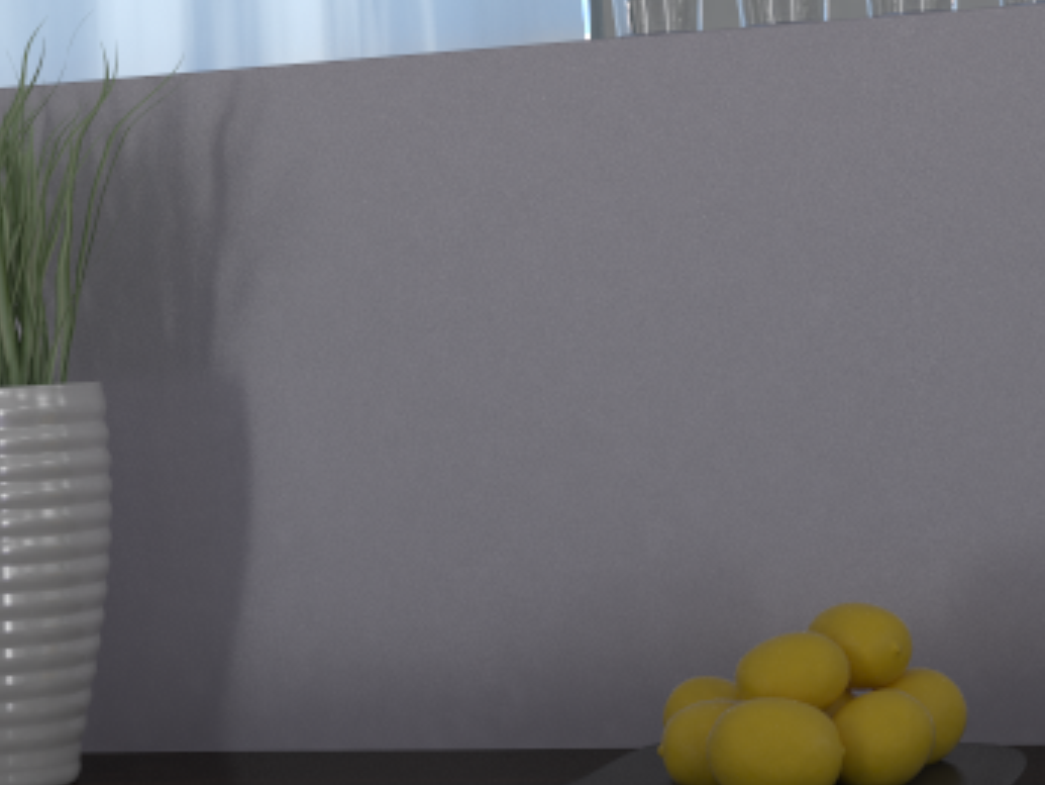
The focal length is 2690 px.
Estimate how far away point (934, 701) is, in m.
1.450
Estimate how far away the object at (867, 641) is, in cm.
147.5
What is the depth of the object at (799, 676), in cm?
144.3
